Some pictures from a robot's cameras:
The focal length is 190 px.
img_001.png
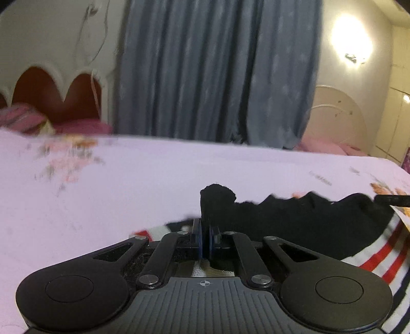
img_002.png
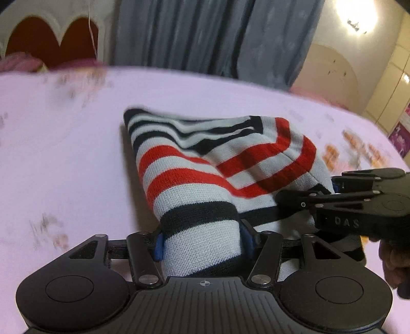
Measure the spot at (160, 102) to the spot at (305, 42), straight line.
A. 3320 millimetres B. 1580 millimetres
B. 1580 millimetres
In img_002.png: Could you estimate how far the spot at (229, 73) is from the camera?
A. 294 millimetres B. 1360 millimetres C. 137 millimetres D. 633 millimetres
B. 1360 millimetres
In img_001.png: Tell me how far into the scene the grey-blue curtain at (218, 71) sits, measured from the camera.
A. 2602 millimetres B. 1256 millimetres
B. 1256 millimetres
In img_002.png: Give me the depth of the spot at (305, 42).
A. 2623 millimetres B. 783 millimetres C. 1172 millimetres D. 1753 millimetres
C. 1172 millimetres
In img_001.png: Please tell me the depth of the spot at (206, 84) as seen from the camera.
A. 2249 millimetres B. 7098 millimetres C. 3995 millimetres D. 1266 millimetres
D. 1266 millimetres
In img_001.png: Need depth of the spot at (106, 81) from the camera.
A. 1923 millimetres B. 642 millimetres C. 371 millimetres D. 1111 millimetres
D. 1111 millimetres
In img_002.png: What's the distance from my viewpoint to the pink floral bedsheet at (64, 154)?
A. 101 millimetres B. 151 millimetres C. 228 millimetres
C. 228 millimetres
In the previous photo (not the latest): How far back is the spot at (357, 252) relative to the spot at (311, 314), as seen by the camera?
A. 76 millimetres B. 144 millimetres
B. 144 millimetres
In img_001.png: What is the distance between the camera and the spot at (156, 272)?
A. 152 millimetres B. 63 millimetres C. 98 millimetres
B. 63 millimetres
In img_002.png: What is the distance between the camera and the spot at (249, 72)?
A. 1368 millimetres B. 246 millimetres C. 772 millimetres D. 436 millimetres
A. 1368 millimetres
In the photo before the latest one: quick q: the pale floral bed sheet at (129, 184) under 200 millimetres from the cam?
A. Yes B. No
B. No
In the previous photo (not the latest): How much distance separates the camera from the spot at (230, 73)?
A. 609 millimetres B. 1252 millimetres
B. 1252 millimetres
